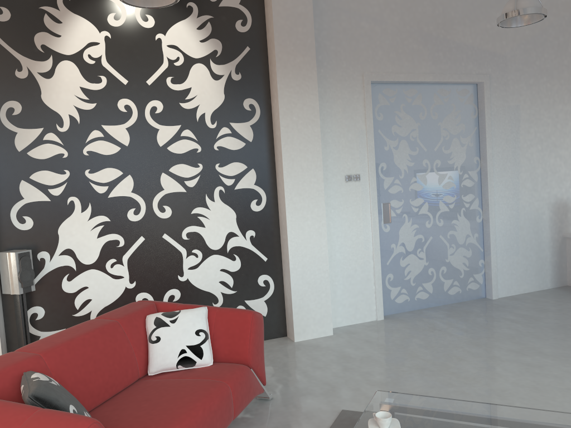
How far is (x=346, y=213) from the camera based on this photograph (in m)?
5.01

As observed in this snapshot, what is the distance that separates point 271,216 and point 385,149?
1.48 m

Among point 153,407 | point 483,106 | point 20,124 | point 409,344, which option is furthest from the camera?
point 483,106

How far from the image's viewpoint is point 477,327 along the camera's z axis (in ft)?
15.5

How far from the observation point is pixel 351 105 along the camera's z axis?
4.98 metres

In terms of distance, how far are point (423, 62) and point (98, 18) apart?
10.6ft

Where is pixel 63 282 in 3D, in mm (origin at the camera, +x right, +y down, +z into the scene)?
(-1851, 569, 4119)

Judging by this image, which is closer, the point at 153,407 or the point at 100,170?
the point at 153,407

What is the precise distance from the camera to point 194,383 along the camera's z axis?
2826 millimetres

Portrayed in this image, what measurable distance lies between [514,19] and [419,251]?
245 centimetres

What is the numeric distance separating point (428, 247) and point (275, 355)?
7.26 ft

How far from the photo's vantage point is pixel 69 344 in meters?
2.66

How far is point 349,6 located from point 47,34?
2799 millimetres

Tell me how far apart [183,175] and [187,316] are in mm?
1614

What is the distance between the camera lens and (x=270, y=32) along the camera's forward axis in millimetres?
4551

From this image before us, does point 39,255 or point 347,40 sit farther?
point 347,40

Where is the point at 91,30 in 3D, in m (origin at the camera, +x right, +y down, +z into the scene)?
(-1.61, -1.53, 4.12)

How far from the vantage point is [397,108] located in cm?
527

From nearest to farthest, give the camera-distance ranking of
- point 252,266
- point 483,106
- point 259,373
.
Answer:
point 259,373, point 252,266, point 483,106

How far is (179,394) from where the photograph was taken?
268cm

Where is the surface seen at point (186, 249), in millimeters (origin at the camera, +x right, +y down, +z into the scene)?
(-893, 320, 4462)

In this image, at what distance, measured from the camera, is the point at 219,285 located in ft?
15.0

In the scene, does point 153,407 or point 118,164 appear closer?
point 153,407
